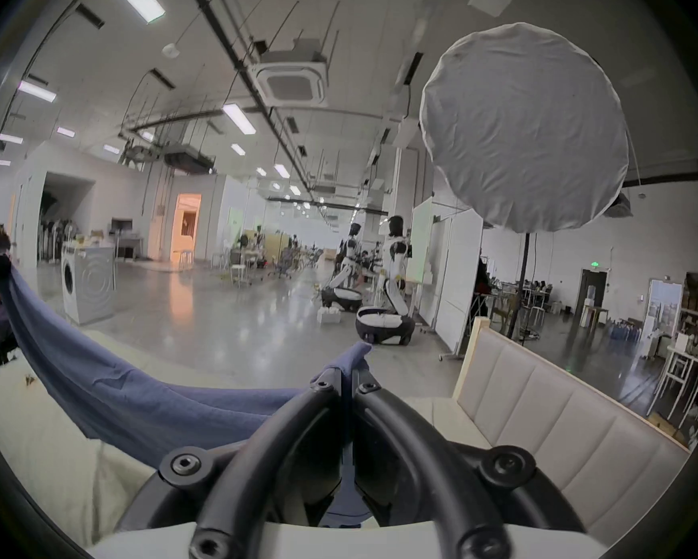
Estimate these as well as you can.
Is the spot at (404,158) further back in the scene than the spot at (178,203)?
No
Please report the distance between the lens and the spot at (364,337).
It's roughly 2.89 m from the lens.
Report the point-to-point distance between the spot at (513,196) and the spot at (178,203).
8.23 m
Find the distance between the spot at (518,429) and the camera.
It's 0.48 m away.
